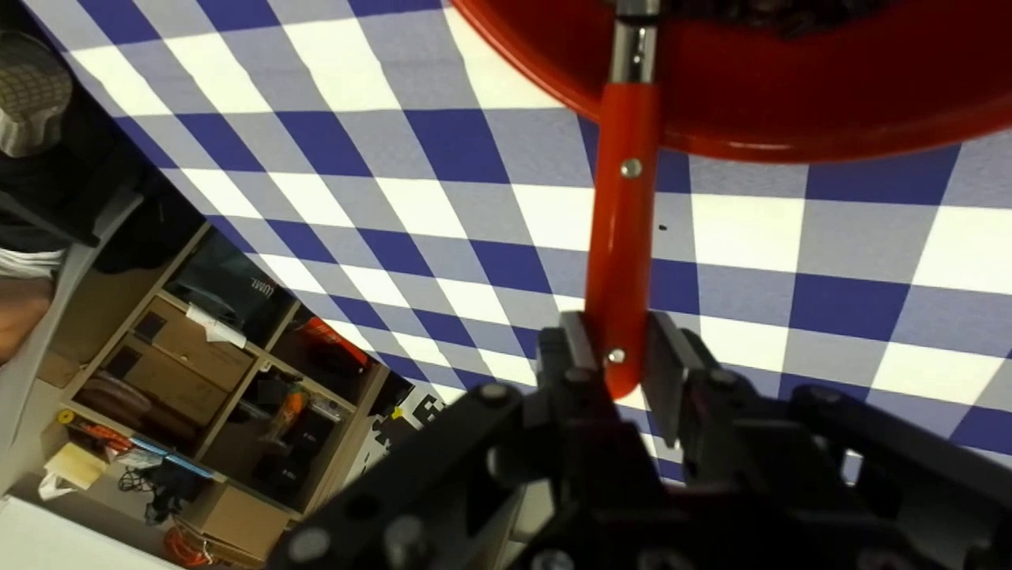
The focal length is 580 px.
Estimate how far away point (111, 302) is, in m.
1.740
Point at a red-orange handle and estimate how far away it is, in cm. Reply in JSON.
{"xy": [624, 214], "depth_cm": 15.3}
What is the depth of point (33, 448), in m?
1.626
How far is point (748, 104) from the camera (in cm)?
15.4
